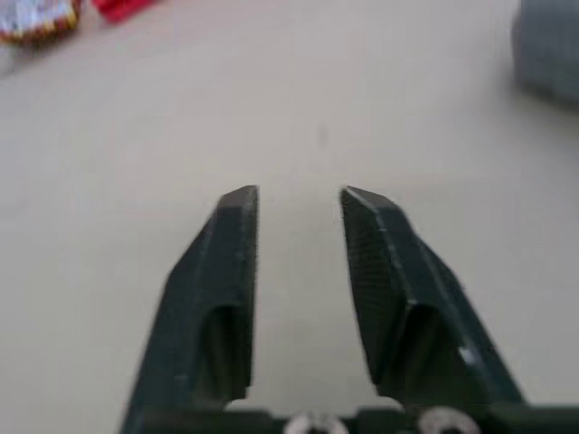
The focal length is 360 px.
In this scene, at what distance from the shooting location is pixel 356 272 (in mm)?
81

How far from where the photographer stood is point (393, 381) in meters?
0.067

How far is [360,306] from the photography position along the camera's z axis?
0.079 m

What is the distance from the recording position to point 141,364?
5.8 centimetres

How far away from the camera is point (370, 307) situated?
7.1 centimetres

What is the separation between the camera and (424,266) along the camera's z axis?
0.062 meters

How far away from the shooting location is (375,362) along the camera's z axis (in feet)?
0.226
